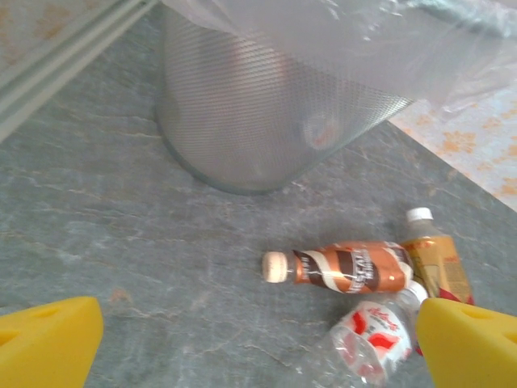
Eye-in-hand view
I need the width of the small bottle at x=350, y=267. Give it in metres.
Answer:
0.051
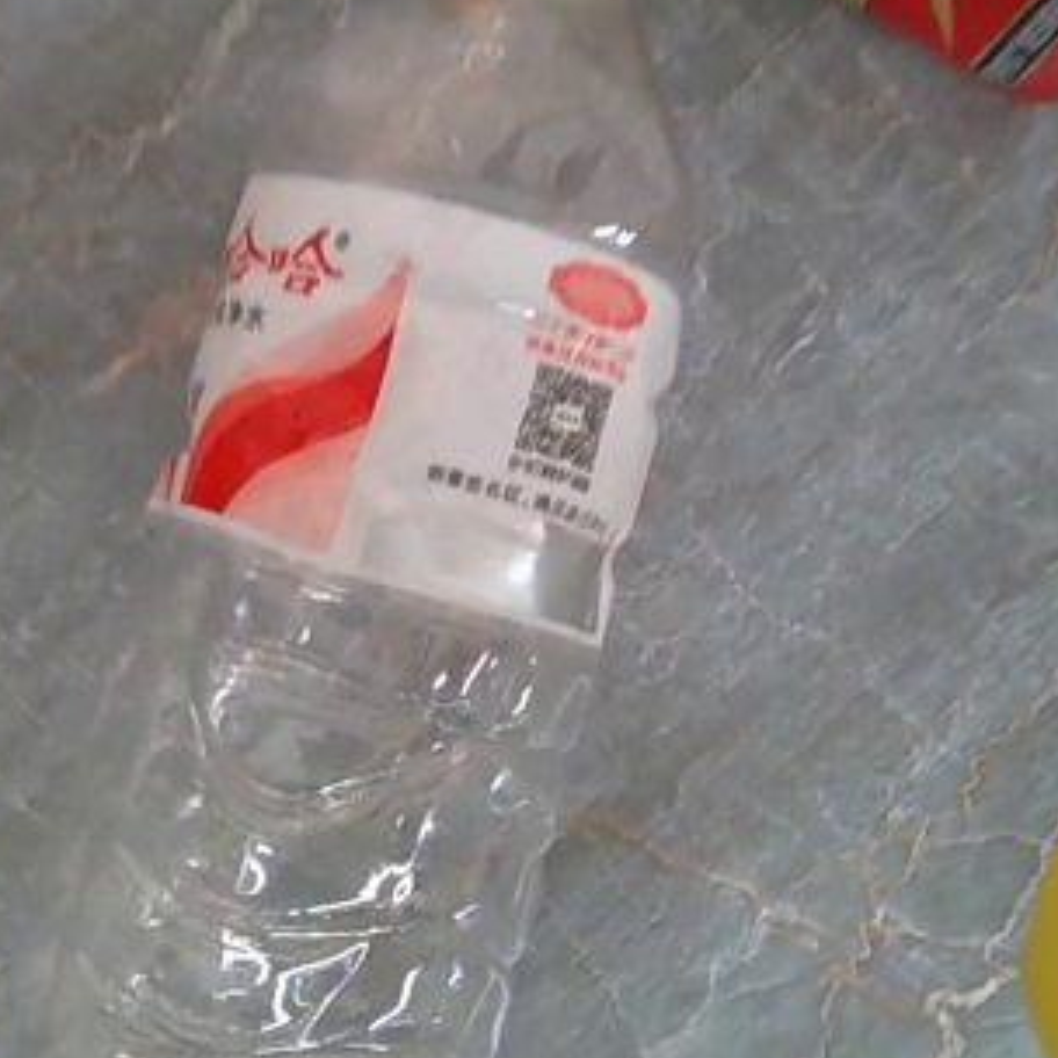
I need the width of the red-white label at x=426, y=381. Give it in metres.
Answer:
0.058
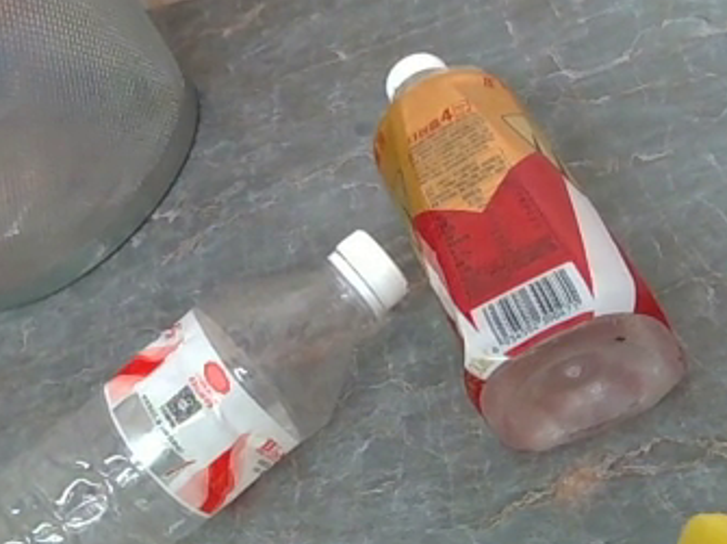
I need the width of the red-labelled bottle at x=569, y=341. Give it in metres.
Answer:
0.056
